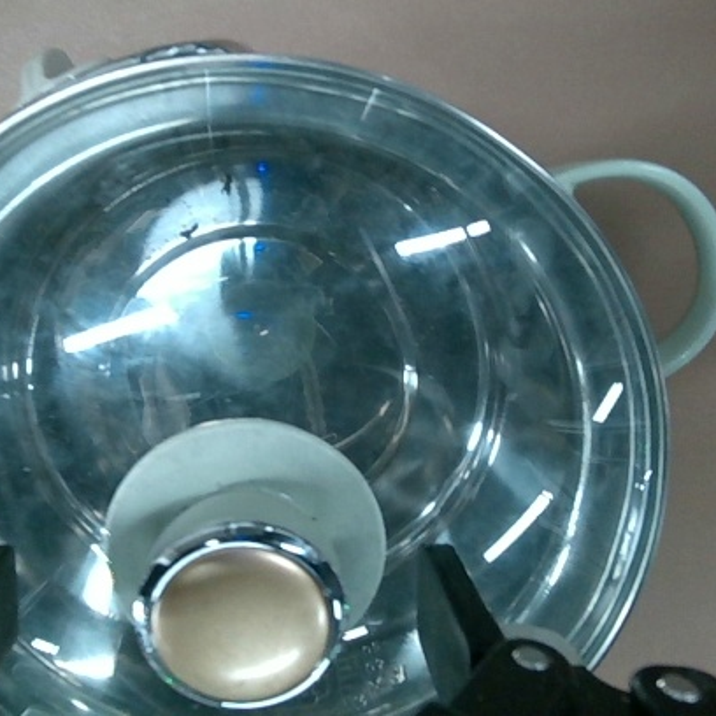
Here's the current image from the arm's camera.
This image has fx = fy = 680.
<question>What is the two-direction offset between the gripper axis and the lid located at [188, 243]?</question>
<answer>10 mm to the left; 76 mm up</answer>
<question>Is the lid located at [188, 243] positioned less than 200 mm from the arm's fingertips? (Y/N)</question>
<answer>Y</answer>
